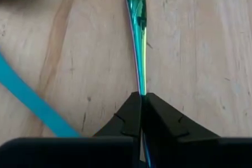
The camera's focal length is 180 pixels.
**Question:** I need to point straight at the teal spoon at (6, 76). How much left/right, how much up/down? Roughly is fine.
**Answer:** Left: 7 centimeters / up: 2 centimeters

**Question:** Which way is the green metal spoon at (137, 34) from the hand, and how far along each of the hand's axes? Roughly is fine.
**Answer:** Left: 0 centimeters / up: 4 centimeters / forward: 1 centimeter

